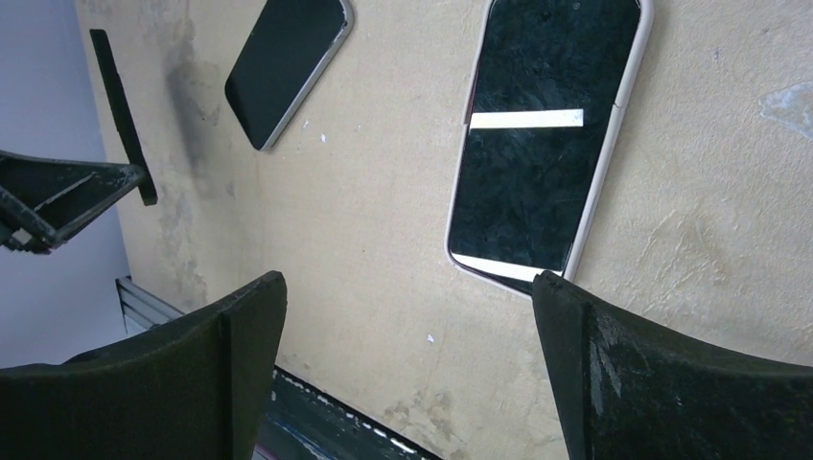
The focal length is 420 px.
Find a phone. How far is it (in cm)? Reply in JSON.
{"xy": [563, 47], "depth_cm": 18.4}
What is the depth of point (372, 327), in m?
0.32
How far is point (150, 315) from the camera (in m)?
0.62
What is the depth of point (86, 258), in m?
0.63
